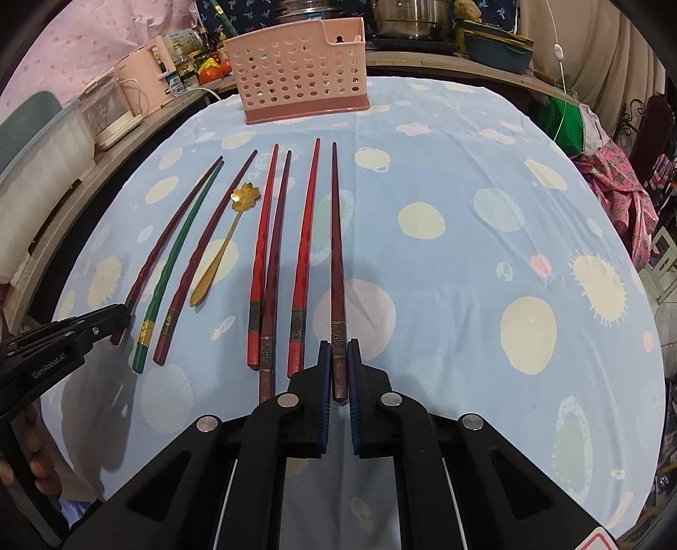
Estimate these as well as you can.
which one is more distant the point at (x=185, y=301) or the point at (x=180, y=238)
Reply in plain English.
The point at (x=180, y=238), by depth.
Between the point at (x=479, y=349) and the dark chopstick near (x=337, y=254), which is at greater depth? Reply in plain English.
It would be the dark chopstick near (x=337, y=254).
Can you measure the point at (x=185, y=301) to the dark chopstick near (x=337, y=254)? Reply in plain English.
My estimate is 11.3 centimeters.
Relative to the camera, is the point at (x=253, y=309) nearer than the point at (x=217, y=74)?
yep
How far away does the point at (x=482, y=270) sit from the point where this was shot? Reply in plain English.
About 15.1 centimeters from the camera.
Report the depth value at the point at (x=392, y=321). Reply in plain English.
The point at (x=392, y=321) sits about 14.1 centimeters away.
How much is the distance from the point at (x=482, y=270) to the point at (x=217, y=74)? Reply in plain English.
About 101.7 centimeters.
